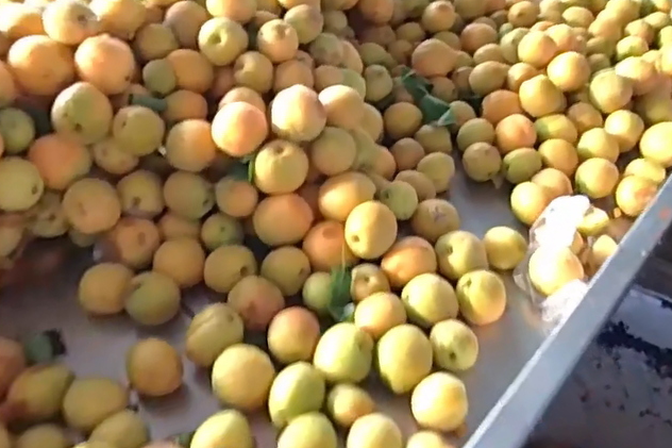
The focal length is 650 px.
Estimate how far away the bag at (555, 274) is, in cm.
60.0
